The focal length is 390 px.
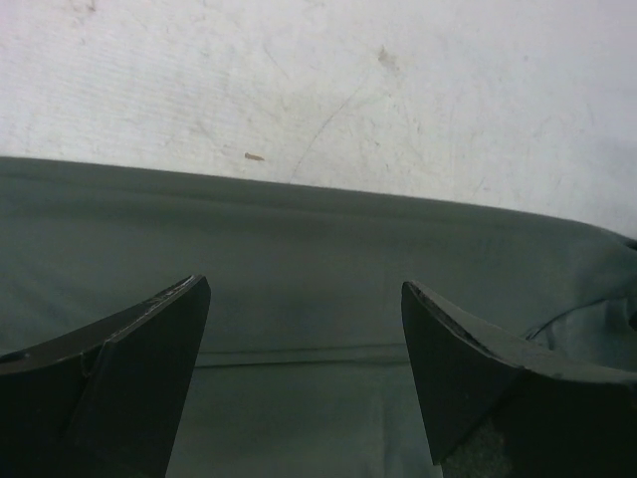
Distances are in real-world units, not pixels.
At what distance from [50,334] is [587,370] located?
0.231 m

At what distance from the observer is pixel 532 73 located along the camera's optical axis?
0.339 meters

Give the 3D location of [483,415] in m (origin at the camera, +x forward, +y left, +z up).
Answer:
(0.076, -0.033, -0.034)

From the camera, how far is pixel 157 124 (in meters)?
0.231

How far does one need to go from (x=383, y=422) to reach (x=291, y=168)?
18.1 centimetres

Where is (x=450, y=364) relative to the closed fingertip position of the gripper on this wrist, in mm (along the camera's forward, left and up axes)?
(-55, -37, -12)

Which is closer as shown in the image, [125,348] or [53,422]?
[53,422]

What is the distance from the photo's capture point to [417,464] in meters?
0.269

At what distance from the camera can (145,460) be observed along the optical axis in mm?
99

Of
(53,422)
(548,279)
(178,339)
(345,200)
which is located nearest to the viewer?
(53,422)

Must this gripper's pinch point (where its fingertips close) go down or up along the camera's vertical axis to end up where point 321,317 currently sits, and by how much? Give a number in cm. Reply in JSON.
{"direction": "down", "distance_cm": 3.0}

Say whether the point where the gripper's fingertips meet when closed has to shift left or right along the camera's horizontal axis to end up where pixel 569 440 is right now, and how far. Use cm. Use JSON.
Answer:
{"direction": "right", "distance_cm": 4.1}

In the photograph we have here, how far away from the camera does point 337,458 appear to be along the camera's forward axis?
0.249 m

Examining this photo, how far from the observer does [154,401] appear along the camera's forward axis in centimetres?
10.5

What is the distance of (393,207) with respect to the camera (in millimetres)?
279

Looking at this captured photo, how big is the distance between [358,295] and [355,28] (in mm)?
192

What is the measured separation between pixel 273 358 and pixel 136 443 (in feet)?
0.487

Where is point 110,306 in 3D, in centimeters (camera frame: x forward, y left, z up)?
(21.3, 11.2, -3.4)

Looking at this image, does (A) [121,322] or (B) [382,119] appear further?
(B) [382,119]

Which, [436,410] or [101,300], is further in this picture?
[101,300]

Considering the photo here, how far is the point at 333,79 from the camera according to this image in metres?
0.273

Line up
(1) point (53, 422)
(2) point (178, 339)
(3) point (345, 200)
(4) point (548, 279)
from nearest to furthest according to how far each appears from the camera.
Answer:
(1) point (53, 422) < (2) point (178, 339) < (3) point (345, 200) < (4) point (548, 279)

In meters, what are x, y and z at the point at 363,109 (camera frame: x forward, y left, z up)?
(0.279, -0.034, 0.096)

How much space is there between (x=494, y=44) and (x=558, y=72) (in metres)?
0.074

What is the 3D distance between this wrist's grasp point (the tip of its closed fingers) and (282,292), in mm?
99

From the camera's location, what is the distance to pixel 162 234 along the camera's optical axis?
0.738 ft

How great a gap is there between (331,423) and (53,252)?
191 mm
